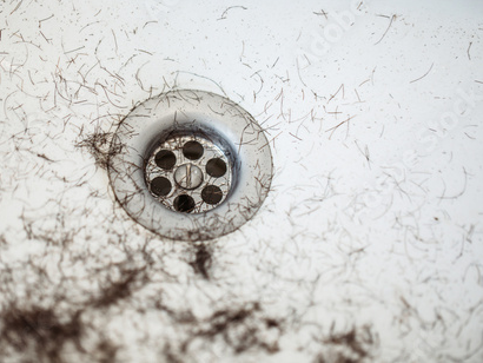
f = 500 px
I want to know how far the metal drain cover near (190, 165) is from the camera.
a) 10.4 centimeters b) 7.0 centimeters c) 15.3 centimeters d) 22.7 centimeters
d
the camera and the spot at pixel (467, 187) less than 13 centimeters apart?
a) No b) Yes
a
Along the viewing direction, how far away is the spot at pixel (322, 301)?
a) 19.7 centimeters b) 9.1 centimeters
a
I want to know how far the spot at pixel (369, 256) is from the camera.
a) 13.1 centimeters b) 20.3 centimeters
b
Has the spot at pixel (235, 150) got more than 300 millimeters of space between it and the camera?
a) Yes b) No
b
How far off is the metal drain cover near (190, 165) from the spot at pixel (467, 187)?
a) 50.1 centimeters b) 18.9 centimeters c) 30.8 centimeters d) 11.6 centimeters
d
